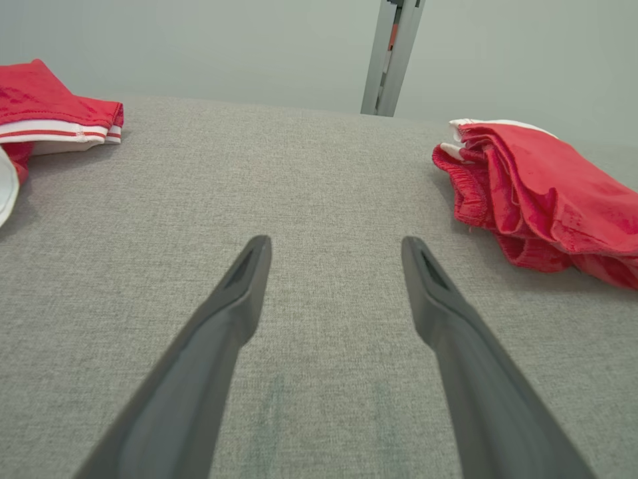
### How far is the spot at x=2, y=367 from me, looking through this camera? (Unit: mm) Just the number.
143

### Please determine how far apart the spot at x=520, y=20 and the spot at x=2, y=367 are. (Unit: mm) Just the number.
853

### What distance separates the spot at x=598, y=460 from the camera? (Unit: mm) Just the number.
145

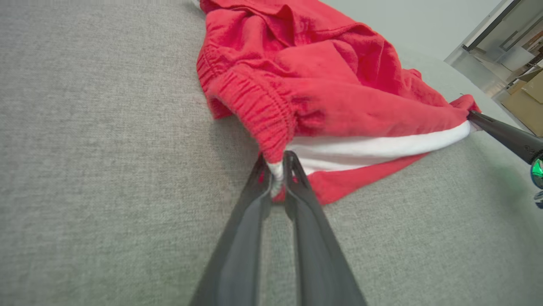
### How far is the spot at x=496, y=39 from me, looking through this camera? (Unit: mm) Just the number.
2917

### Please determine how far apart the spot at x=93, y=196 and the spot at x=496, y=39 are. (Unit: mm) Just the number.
4768

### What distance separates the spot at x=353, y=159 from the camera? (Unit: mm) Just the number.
140

